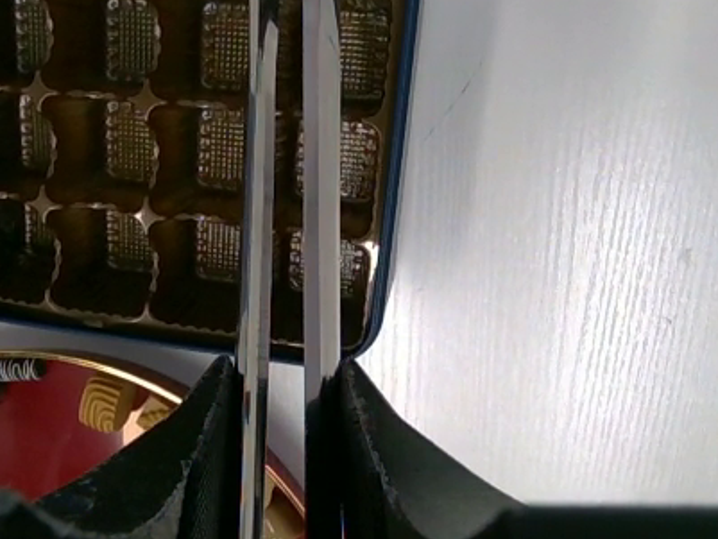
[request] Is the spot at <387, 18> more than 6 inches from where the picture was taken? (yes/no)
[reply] yes
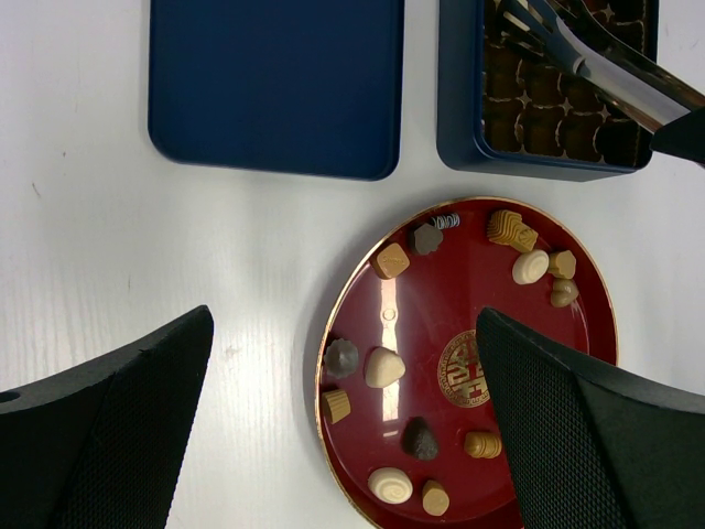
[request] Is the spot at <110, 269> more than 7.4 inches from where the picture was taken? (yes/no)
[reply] yes
